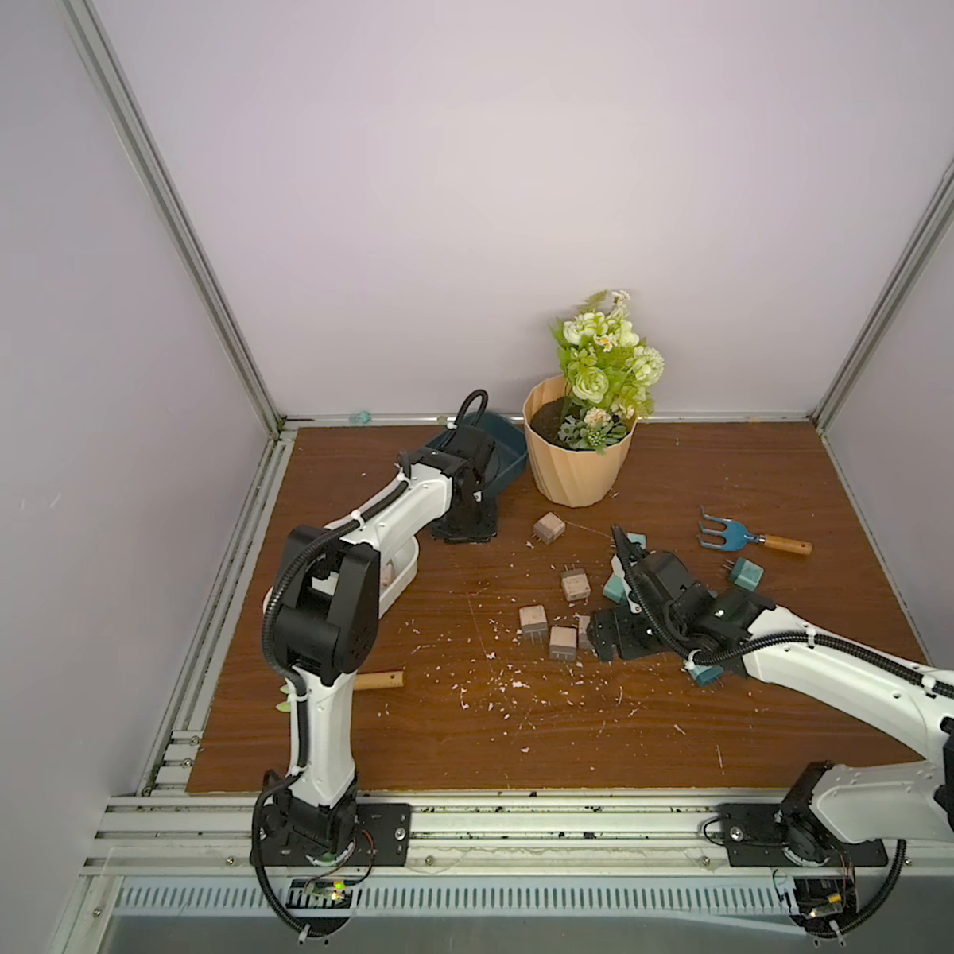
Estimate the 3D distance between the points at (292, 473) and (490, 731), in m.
0.65
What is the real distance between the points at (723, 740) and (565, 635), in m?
0.27
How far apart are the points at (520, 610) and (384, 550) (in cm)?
40.7
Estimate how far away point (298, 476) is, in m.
1.16
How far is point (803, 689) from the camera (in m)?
0.55
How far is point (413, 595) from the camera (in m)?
0.98
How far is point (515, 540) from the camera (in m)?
1.04
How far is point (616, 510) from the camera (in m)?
1.10
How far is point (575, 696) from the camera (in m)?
0.87
